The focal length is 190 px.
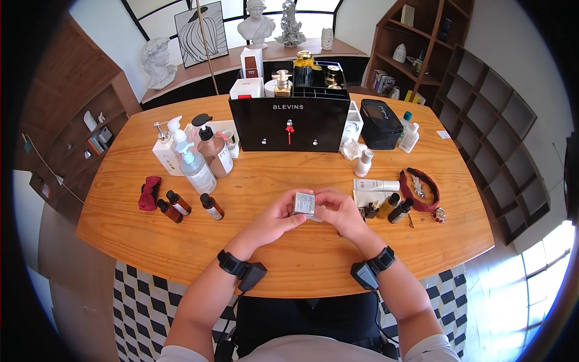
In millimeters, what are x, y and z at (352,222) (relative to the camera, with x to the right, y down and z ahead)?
(102, 79, 326)

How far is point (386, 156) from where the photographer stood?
1.872ft

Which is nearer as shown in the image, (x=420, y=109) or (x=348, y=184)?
(x=348, y=184)

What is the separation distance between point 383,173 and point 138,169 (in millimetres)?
865

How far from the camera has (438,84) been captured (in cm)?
157.0

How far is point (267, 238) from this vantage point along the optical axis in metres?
0.341

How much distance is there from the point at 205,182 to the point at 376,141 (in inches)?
20.73

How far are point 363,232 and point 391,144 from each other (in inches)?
15.04

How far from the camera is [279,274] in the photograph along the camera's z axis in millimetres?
373

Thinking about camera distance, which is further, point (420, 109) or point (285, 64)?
point (420, 109)

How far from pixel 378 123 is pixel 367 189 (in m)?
0.212

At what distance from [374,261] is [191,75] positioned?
7.059ft

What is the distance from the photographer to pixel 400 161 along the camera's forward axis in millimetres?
556

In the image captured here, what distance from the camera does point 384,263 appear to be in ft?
1.011

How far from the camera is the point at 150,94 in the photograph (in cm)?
140.5

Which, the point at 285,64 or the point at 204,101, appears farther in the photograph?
the point at 204,101

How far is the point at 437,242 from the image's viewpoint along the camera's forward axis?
400 millimetres

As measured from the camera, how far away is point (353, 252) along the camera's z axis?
1.322ft

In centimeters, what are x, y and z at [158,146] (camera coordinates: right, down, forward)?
(-39.3, -9.6, 41.6)

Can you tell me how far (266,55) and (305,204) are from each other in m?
2.367

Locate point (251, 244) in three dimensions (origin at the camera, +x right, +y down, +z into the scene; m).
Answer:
(-0.087, 0.125, 0.335)

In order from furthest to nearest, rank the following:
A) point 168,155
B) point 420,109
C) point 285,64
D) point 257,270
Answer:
point 420,109
point 285,64
point 168,155
point 257,270

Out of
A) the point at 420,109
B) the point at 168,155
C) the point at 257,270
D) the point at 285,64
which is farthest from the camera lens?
the point at 420,109
